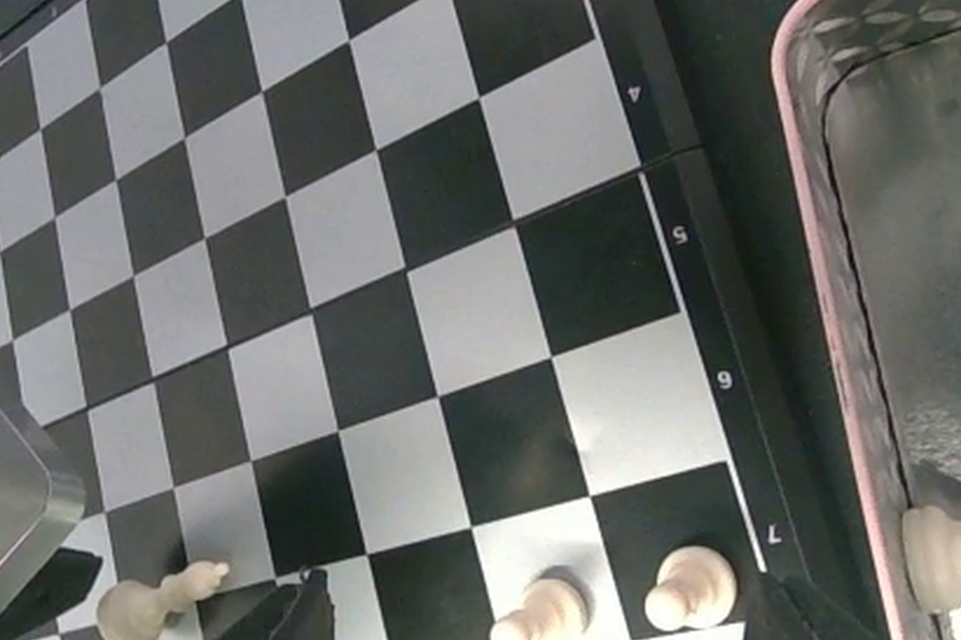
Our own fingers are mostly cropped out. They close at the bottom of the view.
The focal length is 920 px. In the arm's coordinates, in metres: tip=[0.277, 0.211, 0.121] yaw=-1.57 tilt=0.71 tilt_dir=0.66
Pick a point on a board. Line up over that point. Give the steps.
Board: pixel (328, 220)
Where the gripper would land: (765, 516)
Gap right in the image ≈ -0.110 m
Gap up in the image ≈ 0.069 m
Image right, in the arm's axes = (cos(yaw), sin(yaw)) = (cos(-1.57), sin(-1.57)) = (0.001, -1.000)
Image up, in the arm's axes = (-sin(yaw), cos(yaw)) = (1.000, 0.001)
Move = gap right × image right + gap up × image up = -0.110 × (0.001, -1.000) + 0.069 × (1.000, 0.001) = (0.069, 0.110) m
New position = tip + move = (0.277, 0.211) + (0.069, 0.110) = (0.346, 0.321) m
Distance to move = √(0.069² + 0.110²) = 0.130 m
Lined up to begin with (within 0.02 m)? 0.130 ≥ 0.02, so no
